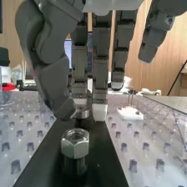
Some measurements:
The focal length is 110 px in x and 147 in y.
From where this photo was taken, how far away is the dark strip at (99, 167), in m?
That's 0.080 m.
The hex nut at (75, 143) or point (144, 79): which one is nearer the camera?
Closer: the hex nut at (75, 143)
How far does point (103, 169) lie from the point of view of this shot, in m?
It's 0.079 m away.
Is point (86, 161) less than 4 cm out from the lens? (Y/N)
N.
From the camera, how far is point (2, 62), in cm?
That's 112.9 cm.
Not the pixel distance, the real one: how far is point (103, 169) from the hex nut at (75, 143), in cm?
Straight line: 2.5 cm.
